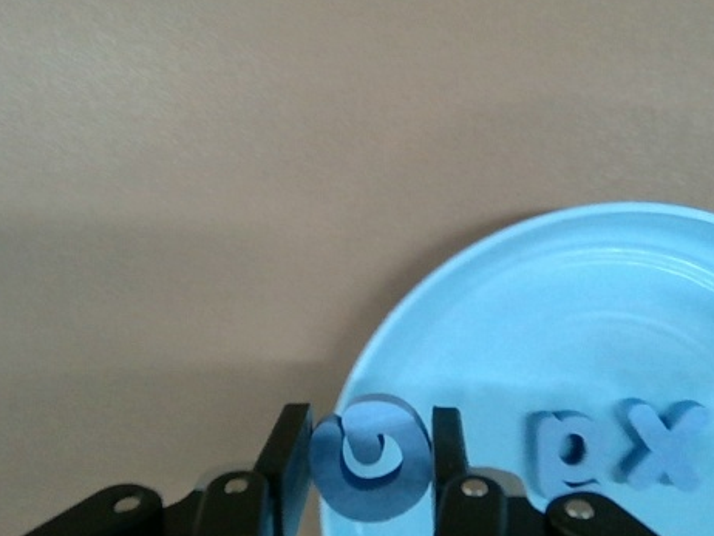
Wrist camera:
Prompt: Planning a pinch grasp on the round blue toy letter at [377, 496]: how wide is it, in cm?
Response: 3.1 centimeters.

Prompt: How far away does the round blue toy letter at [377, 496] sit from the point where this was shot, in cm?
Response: 14.9 centimeters.

